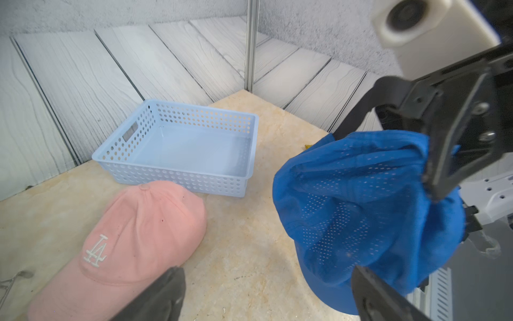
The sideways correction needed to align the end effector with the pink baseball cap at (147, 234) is one hundred eighty millimetres left.
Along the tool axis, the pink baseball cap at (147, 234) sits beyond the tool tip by one hundred forty-four millimetres.
